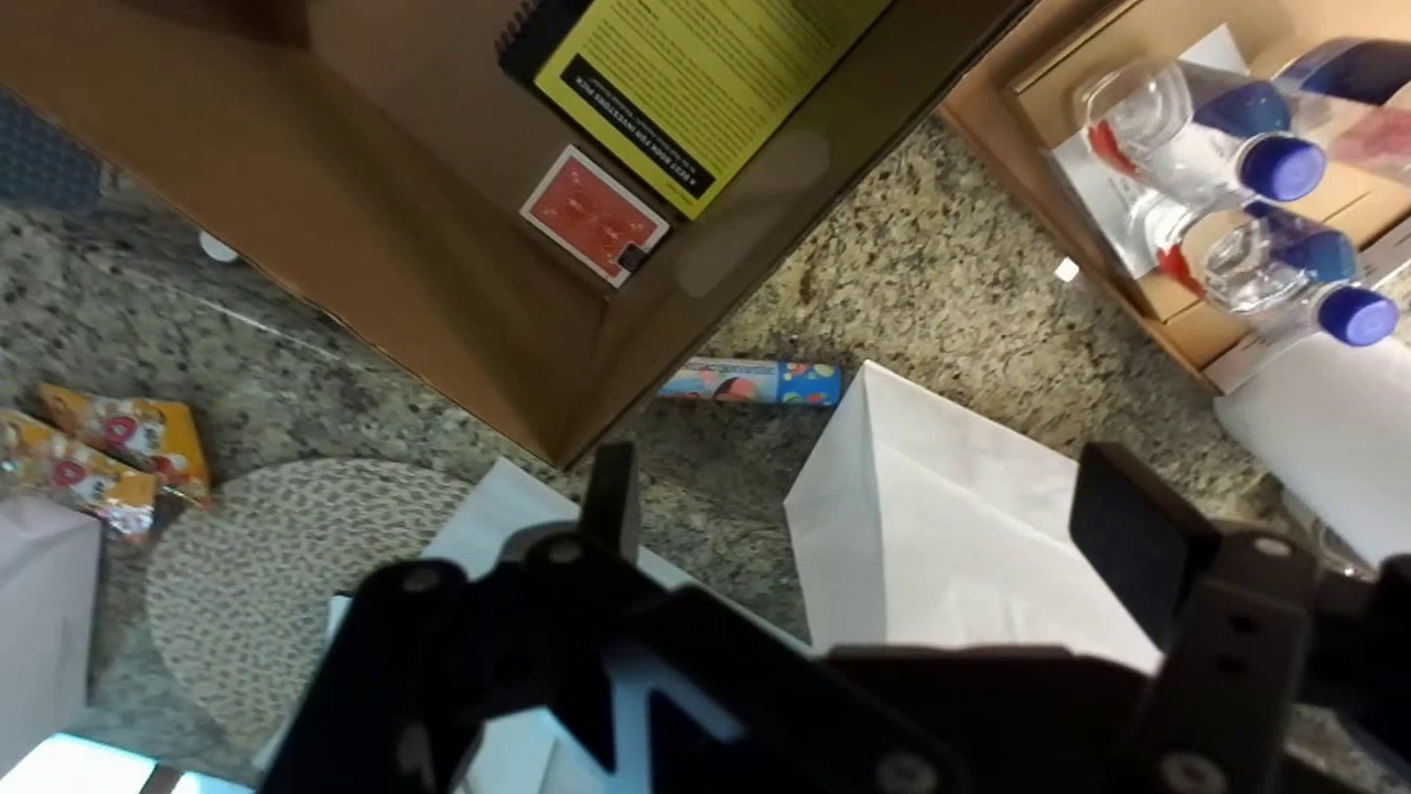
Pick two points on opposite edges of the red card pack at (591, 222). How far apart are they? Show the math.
Physical size ≈ 6.5 cm
Edge pixels: (568, 253), (620, 185)
Size in pixels = √((620 - 568)² + (253 - 185)²) = 86 px
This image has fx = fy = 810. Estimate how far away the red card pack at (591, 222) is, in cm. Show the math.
Depth = focal length · physical size / size in pixels = 810 · 6.5 / 86 = 61.2 cm
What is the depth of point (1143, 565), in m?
0.14
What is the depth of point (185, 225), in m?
0.58
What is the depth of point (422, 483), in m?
0.59
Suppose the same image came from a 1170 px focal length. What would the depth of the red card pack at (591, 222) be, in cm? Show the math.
Depth = focal length · physical size / size in pixels = 1170 · 6.5 / 86 = 88.4 cm
